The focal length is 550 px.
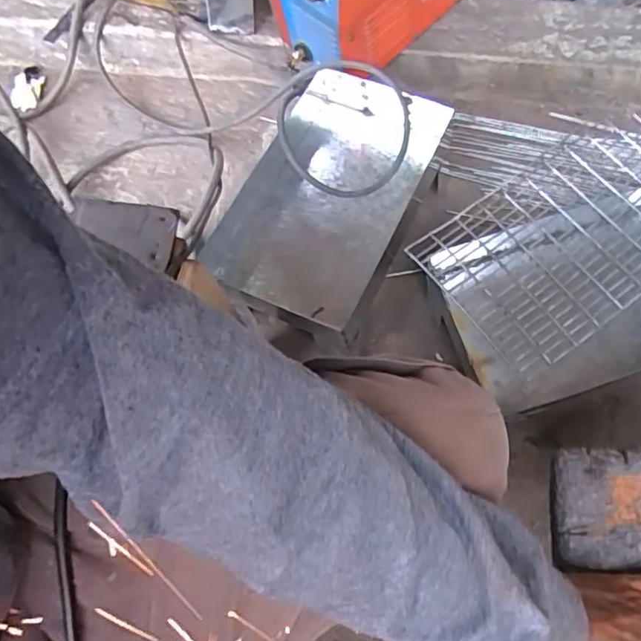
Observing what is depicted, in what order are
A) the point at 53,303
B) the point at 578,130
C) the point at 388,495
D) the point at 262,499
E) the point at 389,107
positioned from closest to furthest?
the point at 53,303 < the point at 262,499 < the point at 388,495 < the point at 389,107 < the point at 578,130

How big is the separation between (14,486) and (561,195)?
0.636 m

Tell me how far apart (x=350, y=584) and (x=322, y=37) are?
776mm

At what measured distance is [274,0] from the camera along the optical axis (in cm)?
79.1

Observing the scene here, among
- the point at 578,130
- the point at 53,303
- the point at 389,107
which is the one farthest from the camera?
the point at 578,130

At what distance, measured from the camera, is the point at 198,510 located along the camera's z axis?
0.736 feet

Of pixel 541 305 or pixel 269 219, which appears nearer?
pixel 541 305

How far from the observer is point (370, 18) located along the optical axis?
0.759m

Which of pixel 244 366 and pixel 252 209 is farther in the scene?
pixel 252 209

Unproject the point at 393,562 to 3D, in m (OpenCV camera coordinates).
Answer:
(0.032, 0.103, 0.238)

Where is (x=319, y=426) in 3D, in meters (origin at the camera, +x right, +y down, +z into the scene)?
(0.001, 0.043, 0.229)

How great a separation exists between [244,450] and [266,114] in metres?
0.868

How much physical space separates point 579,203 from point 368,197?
29.3 centimetres

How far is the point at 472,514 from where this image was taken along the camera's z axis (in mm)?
264

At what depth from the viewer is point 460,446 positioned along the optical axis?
31.9 cm

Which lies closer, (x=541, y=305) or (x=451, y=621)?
(x=451, y=621)

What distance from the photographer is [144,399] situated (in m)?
0.194

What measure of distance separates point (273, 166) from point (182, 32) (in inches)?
12.59

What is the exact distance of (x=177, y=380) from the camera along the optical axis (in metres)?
0.195

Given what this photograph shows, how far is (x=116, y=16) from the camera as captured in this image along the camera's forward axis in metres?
0.955

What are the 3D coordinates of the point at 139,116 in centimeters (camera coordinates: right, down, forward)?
(-32.2, -37.4, 103.2)

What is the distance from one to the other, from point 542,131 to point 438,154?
0.185 metres

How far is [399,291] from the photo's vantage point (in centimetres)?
84.2
